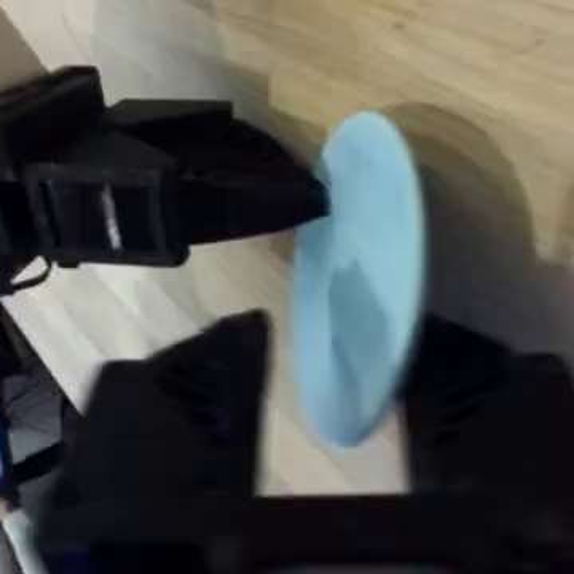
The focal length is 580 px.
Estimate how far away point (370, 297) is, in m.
0.187
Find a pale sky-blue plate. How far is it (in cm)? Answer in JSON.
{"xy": [359, 247], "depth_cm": 20.2}
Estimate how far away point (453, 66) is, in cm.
18.3
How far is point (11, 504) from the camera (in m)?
1.627
